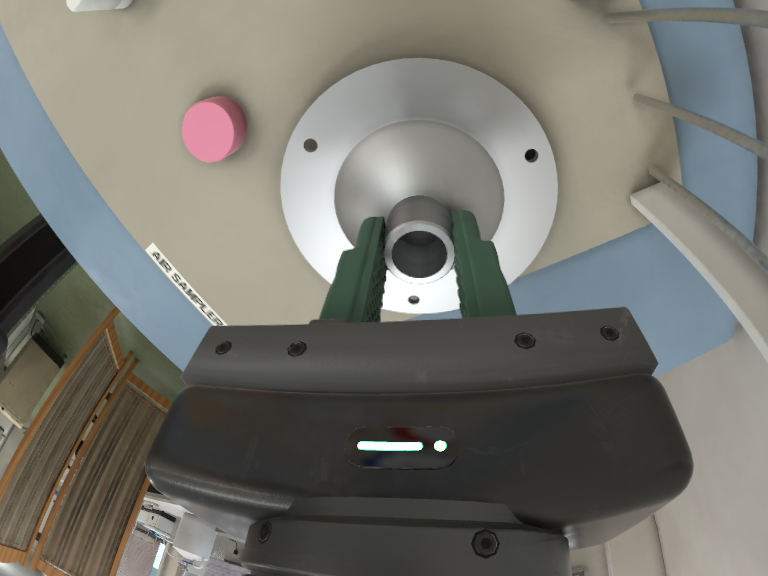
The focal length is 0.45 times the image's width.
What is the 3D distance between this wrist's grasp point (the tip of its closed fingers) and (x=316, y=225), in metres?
0.070

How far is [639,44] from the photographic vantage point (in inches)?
5.14

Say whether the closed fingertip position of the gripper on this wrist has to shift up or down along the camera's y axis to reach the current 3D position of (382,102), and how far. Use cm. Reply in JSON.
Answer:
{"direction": "up", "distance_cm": 6.5}

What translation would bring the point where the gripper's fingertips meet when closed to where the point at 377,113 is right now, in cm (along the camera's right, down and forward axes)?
(-2.0, -6.1, -0.3)

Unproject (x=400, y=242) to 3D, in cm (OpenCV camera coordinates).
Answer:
(0.8, -2.3, 17.0)

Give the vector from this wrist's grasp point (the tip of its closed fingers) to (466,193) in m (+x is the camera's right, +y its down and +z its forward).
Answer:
(0.024, -0.020, 0.003)

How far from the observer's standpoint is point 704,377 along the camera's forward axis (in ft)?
1.291

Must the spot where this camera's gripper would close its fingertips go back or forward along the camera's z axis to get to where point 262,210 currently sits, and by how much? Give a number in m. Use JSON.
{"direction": "forward", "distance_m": 0.067}

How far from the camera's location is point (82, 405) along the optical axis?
1.207m

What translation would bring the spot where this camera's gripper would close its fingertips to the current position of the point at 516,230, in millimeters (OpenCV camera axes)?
(61, -7, 30)

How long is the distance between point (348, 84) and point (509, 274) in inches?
5.77

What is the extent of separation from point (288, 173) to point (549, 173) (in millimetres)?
145

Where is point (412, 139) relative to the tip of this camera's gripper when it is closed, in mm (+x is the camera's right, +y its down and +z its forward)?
(-3, -46, -2)

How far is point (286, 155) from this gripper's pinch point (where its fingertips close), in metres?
0.085

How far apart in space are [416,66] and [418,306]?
0.489 feet

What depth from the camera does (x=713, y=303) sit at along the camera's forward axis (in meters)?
0.245

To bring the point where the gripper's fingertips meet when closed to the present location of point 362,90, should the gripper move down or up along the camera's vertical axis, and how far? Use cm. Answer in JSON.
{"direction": "up", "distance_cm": 7.1}

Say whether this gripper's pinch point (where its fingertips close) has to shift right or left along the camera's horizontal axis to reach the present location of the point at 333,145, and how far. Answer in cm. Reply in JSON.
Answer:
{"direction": "left", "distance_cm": 4.3}

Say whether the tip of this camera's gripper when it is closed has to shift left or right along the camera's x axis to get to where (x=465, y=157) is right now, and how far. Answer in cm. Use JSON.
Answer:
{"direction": "right", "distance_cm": 2.4}

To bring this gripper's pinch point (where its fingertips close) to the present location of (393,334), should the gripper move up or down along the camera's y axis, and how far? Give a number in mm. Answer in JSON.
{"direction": "down", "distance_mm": 37}
